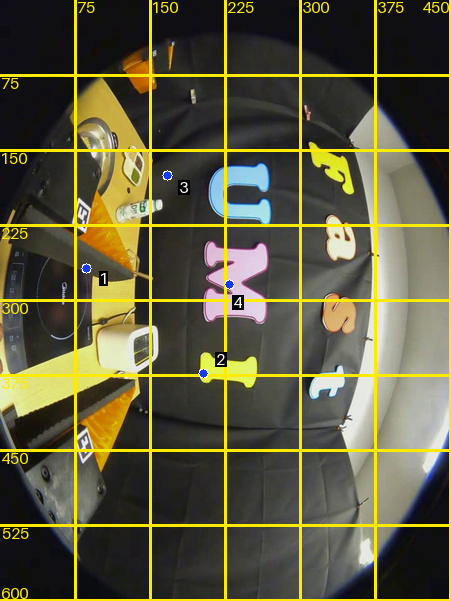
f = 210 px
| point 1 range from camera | 10 centimetres |
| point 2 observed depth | 96 centimetres |
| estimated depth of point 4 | 93 centimetres |
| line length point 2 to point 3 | 107 centimetres |
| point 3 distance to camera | 87 centimetres |
